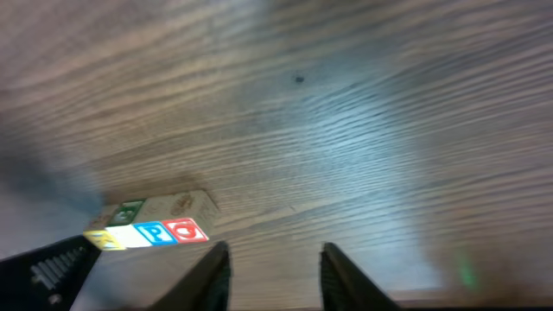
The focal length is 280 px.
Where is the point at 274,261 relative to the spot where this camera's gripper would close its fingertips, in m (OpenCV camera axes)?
(0.001, 0.076, 0.196)

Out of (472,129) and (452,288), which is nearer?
(472,129)

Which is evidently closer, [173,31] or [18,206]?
[173,31]

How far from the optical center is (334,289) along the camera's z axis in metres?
0.07

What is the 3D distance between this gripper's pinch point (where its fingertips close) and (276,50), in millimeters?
105

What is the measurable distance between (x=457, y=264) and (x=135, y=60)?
302 millimetres

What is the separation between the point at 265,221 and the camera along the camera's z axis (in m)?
0.25

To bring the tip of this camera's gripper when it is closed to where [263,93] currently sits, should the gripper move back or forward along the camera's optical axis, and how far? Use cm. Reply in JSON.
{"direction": "forward", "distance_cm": 7.2}

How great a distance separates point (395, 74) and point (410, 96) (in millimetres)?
16

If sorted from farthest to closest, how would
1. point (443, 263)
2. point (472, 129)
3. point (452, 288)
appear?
point (452, 288), point (443, 263), point (472, 129)

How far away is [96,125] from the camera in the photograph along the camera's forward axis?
0.666ft

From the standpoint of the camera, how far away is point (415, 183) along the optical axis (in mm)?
195

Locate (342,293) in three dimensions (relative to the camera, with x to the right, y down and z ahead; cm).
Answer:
(1.6, 3.3, 6.7)

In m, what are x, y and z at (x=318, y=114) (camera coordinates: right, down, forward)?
(0.027, -0.024, 0.170)

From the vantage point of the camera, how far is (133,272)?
36.3cm

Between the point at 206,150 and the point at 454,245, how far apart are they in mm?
217

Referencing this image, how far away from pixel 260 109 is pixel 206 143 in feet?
0.17

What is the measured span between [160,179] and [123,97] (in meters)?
0.08

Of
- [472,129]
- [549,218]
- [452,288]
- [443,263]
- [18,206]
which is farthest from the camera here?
[18,206]

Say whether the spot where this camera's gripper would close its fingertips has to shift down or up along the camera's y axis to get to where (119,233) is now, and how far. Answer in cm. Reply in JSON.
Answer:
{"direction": "down", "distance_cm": 3.4}

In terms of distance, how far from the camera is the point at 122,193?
25.3 cm

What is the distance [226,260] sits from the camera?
8.8 cm

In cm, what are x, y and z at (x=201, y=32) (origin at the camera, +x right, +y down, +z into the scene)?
(-3.8, -6.5, 14.8)

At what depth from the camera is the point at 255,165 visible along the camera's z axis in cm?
20.6

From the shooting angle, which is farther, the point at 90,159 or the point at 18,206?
the point at 18,206

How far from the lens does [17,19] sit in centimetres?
15.8

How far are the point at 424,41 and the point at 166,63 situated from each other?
0.456ft
